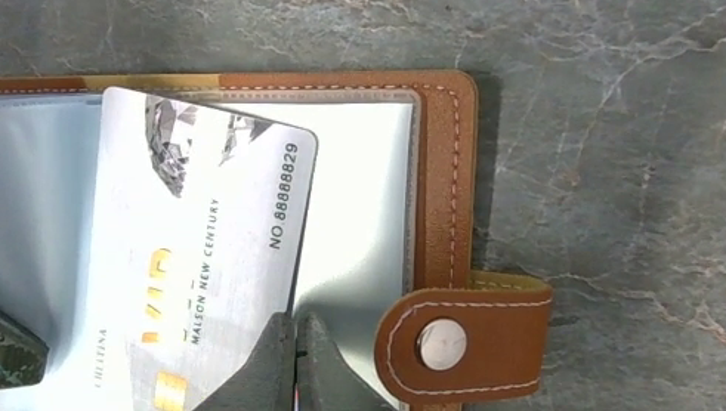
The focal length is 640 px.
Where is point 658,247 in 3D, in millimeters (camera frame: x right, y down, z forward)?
(57, 8, 129)

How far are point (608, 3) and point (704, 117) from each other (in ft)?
0.090

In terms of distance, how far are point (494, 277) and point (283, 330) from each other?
0.046 metres

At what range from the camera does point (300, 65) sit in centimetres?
14.7

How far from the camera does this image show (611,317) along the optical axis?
0.436ft

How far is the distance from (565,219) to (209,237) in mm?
80

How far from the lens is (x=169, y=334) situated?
159 mm

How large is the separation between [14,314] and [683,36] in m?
0.163

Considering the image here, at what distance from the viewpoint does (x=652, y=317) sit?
131 mm

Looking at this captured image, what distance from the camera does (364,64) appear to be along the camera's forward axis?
14.2 centimetres

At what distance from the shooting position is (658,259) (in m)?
0.129

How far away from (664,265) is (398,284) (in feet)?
0.172

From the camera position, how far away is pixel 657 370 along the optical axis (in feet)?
0.432

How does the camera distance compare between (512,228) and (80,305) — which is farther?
(80,305)

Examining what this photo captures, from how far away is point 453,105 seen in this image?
133mm

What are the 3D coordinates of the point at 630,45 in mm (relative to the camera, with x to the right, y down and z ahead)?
(49, -29, 126)

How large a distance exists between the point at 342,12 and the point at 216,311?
76 mm

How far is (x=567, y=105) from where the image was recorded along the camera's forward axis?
13.1 cm

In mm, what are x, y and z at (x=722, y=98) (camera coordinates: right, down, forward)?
(64, -19, 122)

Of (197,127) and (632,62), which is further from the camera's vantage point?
(197,127)
